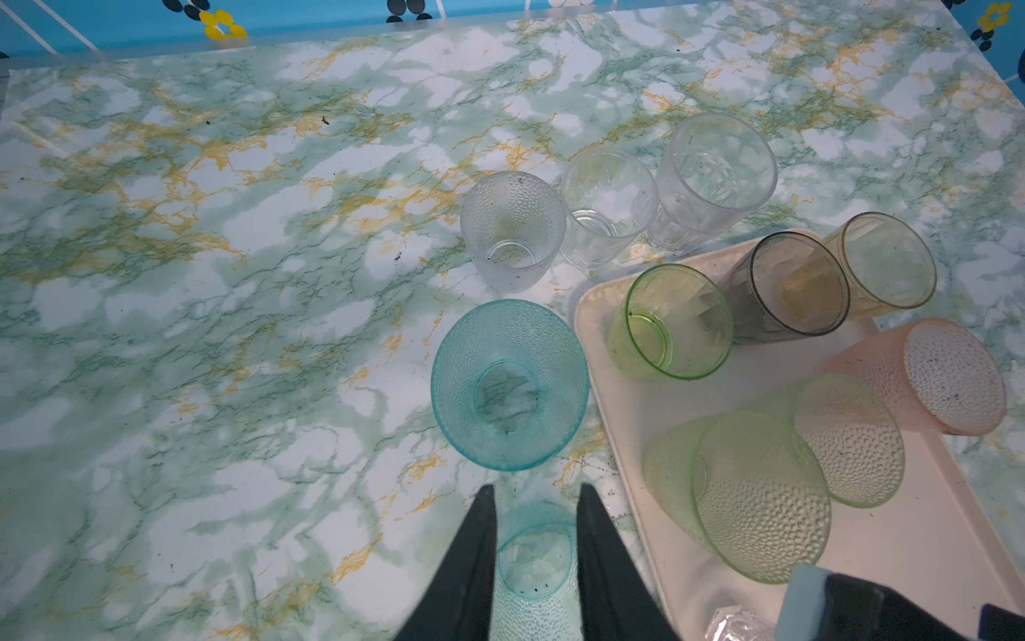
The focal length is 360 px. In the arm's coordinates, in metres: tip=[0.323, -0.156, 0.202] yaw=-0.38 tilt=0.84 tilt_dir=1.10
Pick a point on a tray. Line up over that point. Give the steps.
Tray: pixel (923, 544)
Spot straight below the gripper: (514, 478)
Error right in the picture ≈ 0.327 m
Error up in the picture ≈ -0.058 m
Picture right, in the arm's axes = (cos(yaw), sin(yaw)) = (cos(-0.38), sin(-0.38)) = (0.929, -0.371)
Picture up, in the arm's axes = (-sin(yaw), cos(yaw)) = (0.371, 0.929)
Move = error right × picture right + error up × picture up = 0.327 × (0.929, -0.371) + (-0.058) × (0.371, 0.929) = (0.282, -0.175) m
New position = tip + move = (0.323, -0.156) + (0.282, -0.175) = (0.605, -0.331) m
Distance to move = √(0.282² + (-0.175)²) = 0.332 m
Already lined up (within 0.02 m)? 0.332 ≥ 0.02, so no
